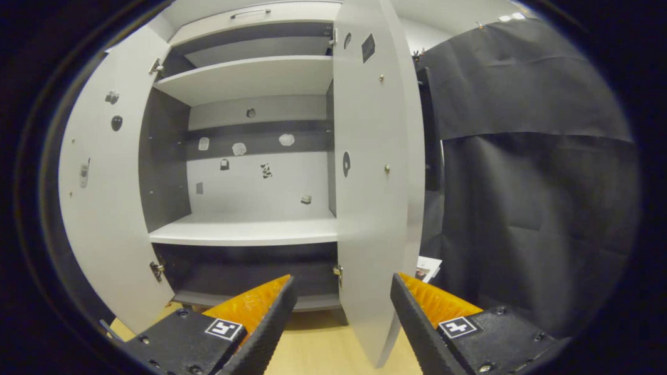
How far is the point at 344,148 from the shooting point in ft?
1.038

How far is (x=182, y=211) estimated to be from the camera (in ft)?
1.674

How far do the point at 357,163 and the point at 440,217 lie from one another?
94.4 centimetres

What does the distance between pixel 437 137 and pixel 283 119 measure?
1.717ft

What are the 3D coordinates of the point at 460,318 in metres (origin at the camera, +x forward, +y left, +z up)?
(0.061, -0.060, -0.069)

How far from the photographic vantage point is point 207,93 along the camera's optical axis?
0.465 m

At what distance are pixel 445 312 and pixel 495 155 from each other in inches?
32.17

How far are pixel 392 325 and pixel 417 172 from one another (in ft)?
0.608

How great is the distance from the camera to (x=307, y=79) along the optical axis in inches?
19.00

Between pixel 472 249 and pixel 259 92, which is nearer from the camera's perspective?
pixel 259 92

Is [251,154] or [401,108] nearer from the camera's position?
[401,108]

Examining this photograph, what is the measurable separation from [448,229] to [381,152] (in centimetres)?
94.6

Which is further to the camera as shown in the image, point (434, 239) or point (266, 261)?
point (434, 239)

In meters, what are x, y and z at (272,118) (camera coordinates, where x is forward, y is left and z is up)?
(0.582, 0.192, 0.247)

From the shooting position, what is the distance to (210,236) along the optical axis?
388 millimetres

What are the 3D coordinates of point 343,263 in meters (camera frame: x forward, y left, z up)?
(0.374, -0.019, -0.172)

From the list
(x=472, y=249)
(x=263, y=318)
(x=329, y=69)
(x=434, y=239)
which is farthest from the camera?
(x=434, y=239)

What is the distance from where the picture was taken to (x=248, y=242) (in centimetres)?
38.7

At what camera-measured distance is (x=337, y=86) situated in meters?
0.341

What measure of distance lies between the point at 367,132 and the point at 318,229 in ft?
1.000

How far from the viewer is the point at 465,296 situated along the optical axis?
68.7 cm

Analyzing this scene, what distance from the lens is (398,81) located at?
0.138m

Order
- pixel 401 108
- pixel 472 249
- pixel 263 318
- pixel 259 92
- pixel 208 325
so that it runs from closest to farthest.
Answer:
pixel 208 325, pixel 263 318, pixel 401 108, pixel 259 92, pixel 472 249
